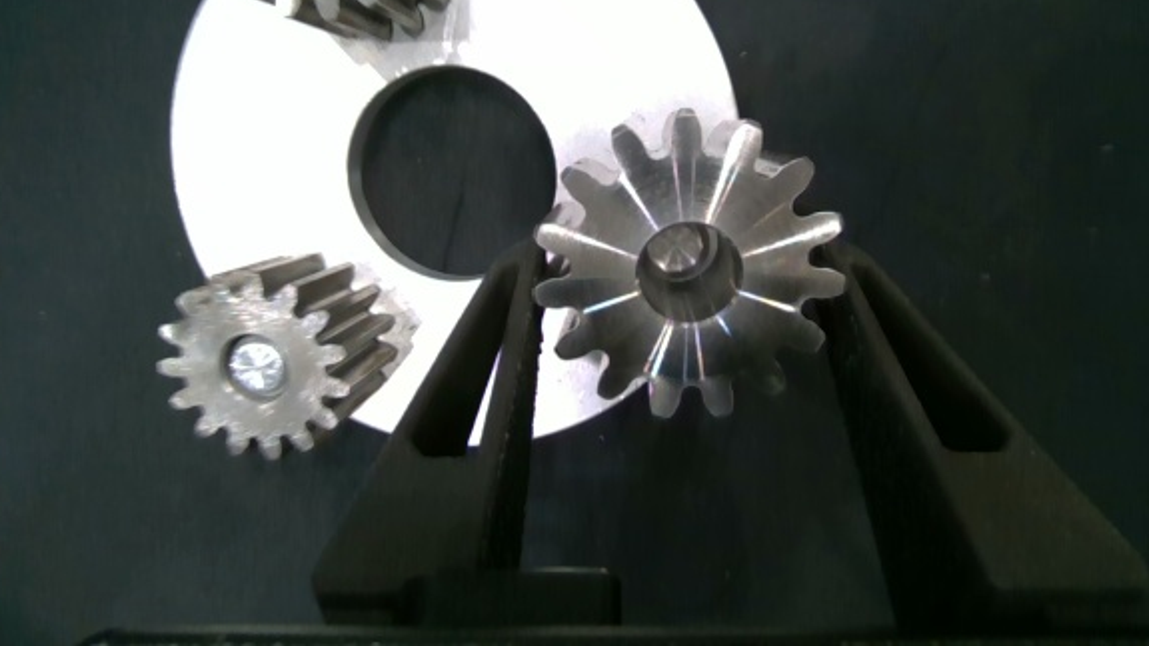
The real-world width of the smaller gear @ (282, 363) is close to 2 inches.
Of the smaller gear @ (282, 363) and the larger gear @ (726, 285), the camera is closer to the larger gear.
